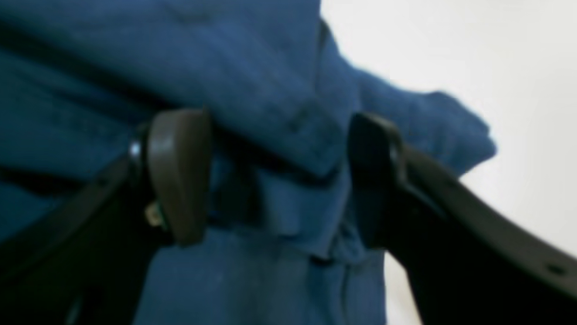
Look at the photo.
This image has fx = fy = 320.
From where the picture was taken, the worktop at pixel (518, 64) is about 17 cm away.
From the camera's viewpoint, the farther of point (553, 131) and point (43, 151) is point (553, 131).
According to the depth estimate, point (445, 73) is 17 cm from the camera.
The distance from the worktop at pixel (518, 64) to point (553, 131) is 4 cm.
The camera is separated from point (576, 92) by 18 cm.
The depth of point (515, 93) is 18 cm.
